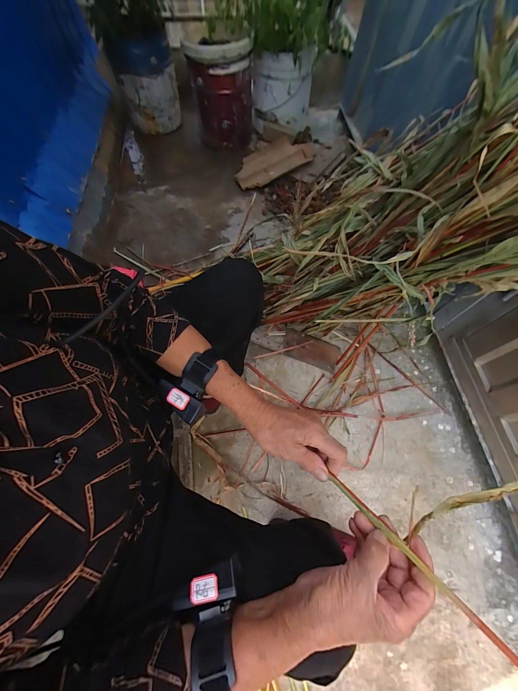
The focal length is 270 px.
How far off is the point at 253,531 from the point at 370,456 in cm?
55.5

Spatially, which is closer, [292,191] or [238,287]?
[238,287]

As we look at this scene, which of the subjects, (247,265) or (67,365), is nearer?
(67,365)

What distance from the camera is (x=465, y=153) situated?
0.50 m

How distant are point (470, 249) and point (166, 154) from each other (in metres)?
1.32

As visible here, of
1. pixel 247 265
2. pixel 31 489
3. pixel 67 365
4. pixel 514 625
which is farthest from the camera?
pixel 514 625

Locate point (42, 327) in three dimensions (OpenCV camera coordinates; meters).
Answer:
(-0.203, -0.017, 0.257)

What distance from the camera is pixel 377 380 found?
0.88 meters

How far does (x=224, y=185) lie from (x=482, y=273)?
1080 millimetres

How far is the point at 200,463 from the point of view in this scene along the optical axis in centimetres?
78.0

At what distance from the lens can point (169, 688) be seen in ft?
0.73

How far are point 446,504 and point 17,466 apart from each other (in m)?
0.45

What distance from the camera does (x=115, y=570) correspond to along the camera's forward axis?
12.19 inches

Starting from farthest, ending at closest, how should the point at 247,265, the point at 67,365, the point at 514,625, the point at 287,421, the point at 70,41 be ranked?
the point at 70,41 > the point at 514,625 > the point at 247,265 > the point at 287,421 > the point at 67,365

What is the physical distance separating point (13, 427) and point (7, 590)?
3.98 inches

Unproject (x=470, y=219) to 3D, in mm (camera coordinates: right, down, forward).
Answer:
(356, -213, 463)

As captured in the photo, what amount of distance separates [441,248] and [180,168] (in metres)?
1.24

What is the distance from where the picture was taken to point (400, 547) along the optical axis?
0.27 meters

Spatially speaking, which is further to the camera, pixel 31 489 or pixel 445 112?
pixel 445 112

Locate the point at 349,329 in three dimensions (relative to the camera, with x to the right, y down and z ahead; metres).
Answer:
(0.321, -0.056, 0.974)

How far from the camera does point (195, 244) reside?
43.32 inches

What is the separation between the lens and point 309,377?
2.831 ft

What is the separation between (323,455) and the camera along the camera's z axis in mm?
348
